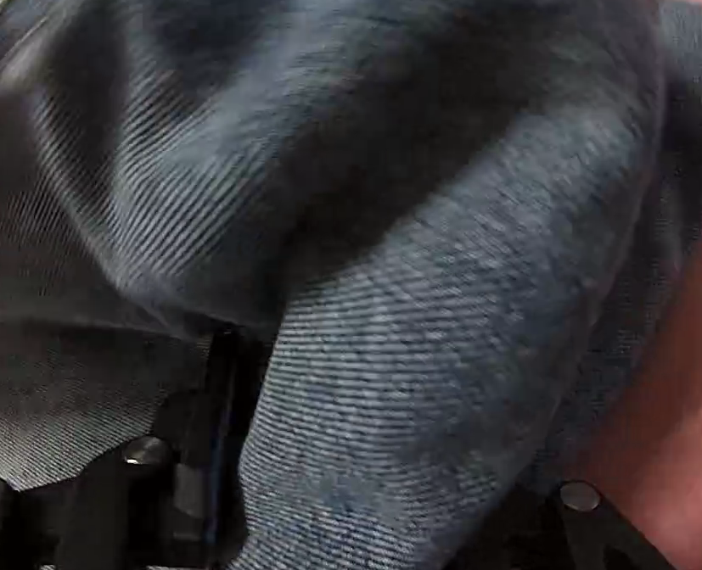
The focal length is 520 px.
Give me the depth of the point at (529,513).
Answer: approx. 7.7cm
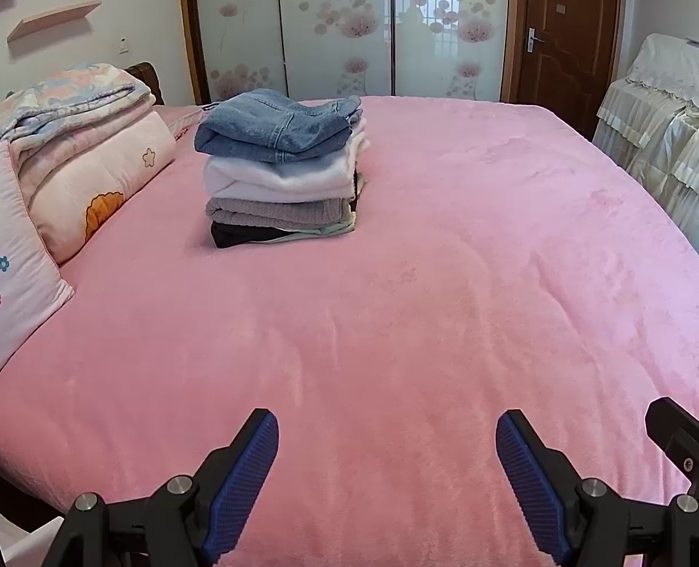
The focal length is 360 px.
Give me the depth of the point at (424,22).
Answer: approx. 169.6cm
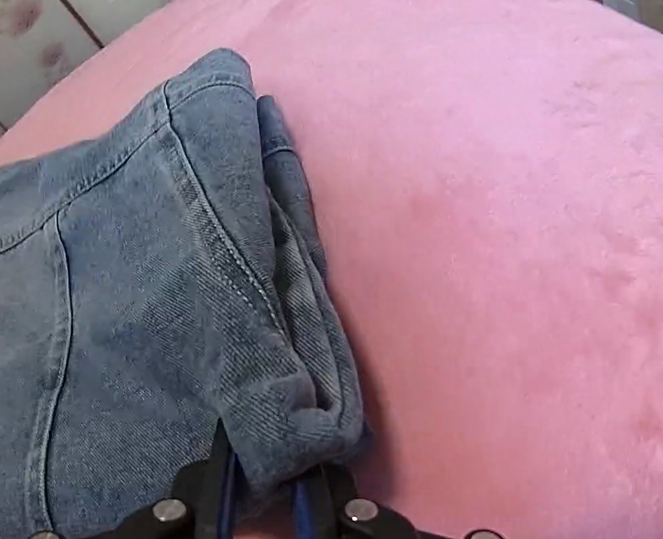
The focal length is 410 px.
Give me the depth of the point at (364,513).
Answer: approx. 7.3cm
